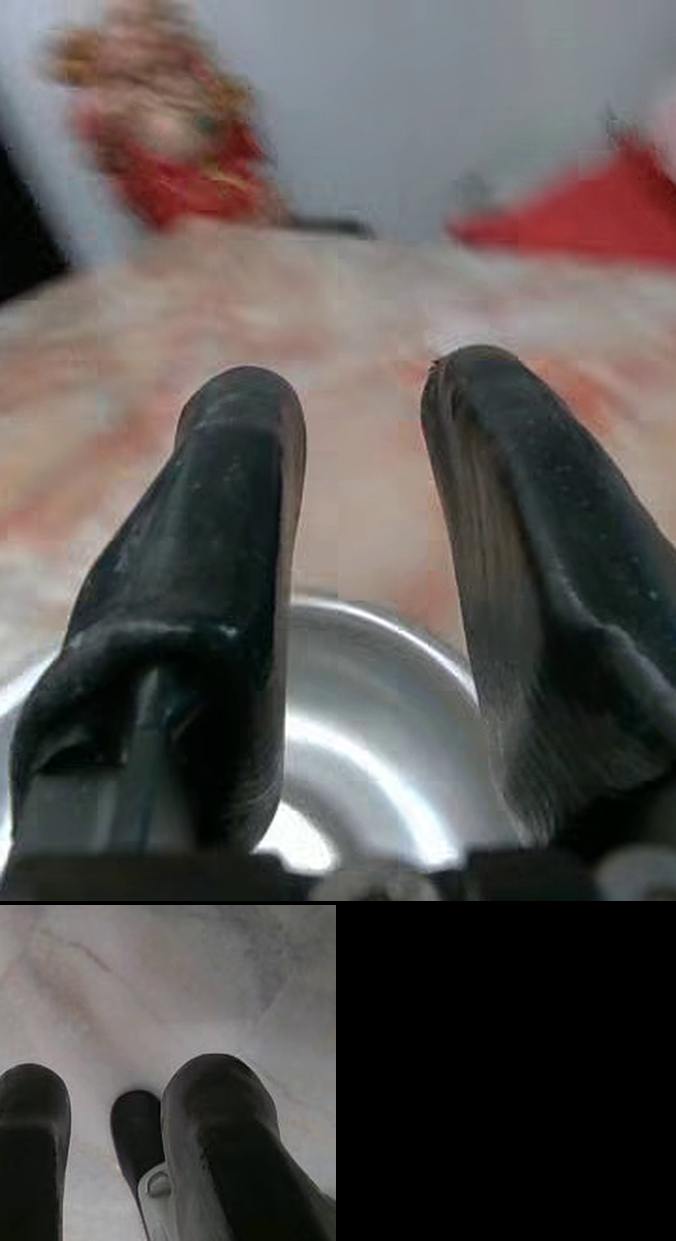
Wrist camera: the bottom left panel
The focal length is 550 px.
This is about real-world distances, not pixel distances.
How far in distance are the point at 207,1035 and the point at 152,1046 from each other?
0.205 ft

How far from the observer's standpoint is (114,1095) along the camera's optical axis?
61.4 centimetres

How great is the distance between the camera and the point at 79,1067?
0.608 meters

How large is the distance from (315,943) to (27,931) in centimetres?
32.1

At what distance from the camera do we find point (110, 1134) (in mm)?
616

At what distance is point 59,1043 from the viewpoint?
60.5 centimetres

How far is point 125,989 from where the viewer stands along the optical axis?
61.0 centimetres

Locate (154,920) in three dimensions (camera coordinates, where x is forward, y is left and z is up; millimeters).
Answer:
(611, 16, 172)

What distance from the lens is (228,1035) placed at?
0.624 meters

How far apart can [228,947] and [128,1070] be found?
0.582ft

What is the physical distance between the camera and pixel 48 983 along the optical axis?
0.601 metres

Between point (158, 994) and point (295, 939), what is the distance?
0.162 m

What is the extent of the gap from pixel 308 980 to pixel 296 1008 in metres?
0.034

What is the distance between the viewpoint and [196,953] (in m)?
0.617

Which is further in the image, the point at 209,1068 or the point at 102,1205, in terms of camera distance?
the point at 102,1205

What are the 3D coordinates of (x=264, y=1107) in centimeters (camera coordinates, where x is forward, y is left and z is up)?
(9.4, -1.6, -0.6)

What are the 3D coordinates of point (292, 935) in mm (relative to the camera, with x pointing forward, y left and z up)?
(625, -135, 153)

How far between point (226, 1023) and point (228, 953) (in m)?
0.078

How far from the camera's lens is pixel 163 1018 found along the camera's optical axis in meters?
0.616
